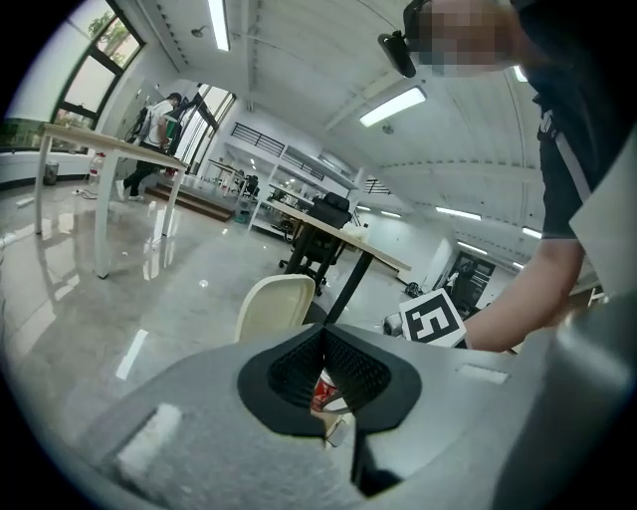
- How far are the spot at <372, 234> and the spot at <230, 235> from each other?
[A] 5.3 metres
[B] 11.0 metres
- A
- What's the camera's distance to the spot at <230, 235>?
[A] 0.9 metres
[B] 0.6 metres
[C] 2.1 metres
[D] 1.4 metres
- C
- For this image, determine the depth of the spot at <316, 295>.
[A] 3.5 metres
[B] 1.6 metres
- B
